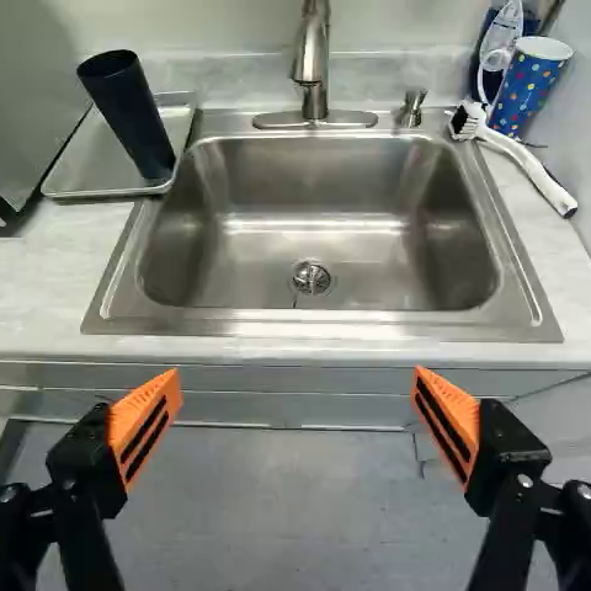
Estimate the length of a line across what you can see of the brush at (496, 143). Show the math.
Physical size ≈ 25.6 cm
Edges: (454, 113), (573, 197)
Apparent size = √((573 − 454)² + (197 − 113)²) = 146 px
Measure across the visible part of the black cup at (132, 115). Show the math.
Physical size ≈ 7.6 cm
Edges: (112, 127), (154, 103)
Apparent size = √((154 − 112)² + (127 − 103)²) = 48 px
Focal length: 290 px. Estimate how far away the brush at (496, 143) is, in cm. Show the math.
Distance from the camera = focal length × physical size / apparent size = 290 × 25.6 / 146 = 50.8 cm
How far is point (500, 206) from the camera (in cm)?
47.9
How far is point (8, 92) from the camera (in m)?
0.439
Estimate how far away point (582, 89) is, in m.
0.436
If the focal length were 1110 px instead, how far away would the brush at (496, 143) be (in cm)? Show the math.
Distance from the camera = focal length × physical size / apparent size = 1110 × 25.6 / 146 = 194.6 cm
